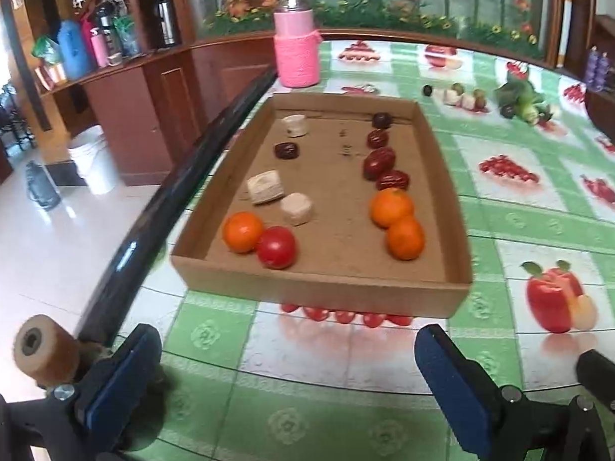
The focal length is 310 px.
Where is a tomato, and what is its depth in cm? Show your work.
Pixel: (276, 243)
Opposite edges: (257, 248), (297, 248)
Size in the image = 297 - 257 = 40 px
Actual size: about 2.9 cm
Depth = focal length * actual size / size in the image = 310 * 2.9 / 40 = 22.5 cm
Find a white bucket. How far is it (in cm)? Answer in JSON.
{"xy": [89, 153], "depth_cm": 148.2}
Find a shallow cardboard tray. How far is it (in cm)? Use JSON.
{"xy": [429, 286], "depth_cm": 16.5}
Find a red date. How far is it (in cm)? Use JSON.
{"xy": [395, 178], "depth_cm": 26.8}
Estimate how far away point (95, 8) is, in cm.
110.4
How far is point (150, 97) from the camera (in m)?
1.252
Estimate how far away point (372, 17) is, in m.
1.057
